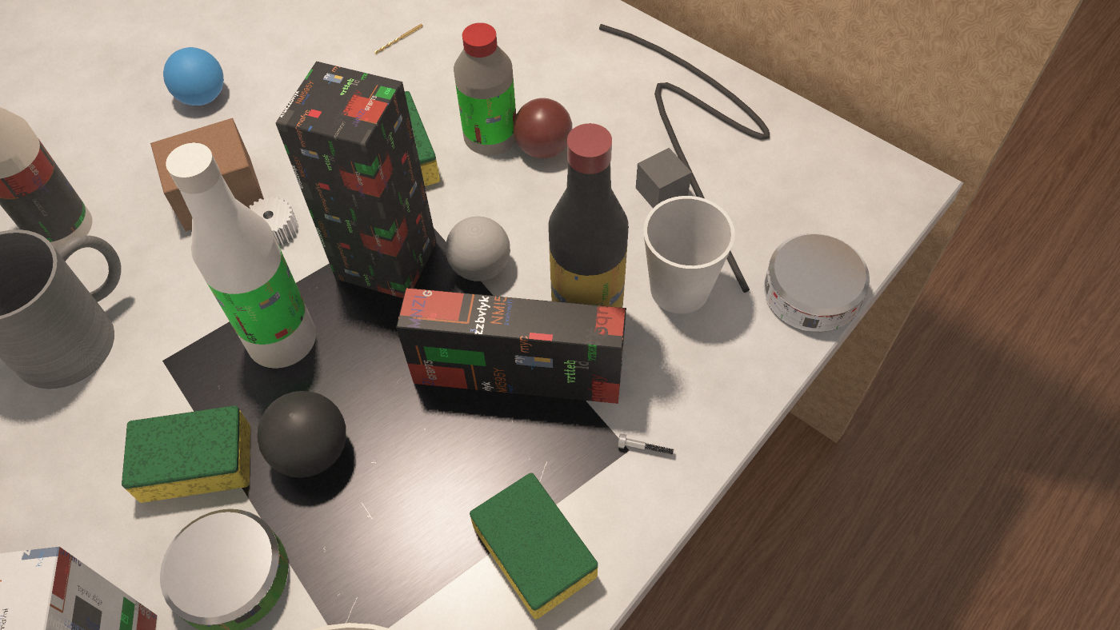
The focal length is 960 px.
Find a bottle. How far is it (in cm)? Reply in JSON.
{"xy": [588, 225], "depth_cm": 68.2}
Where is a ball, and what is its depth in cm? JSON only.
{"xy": [542, 128], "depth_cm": 88.6}
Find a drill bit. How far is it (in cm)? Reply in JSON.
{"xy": [398, 38], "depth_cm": 102.0}
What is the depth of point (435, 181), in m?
0.91
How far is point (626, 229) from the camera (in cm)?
70.7
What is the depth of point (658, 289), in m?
0.81
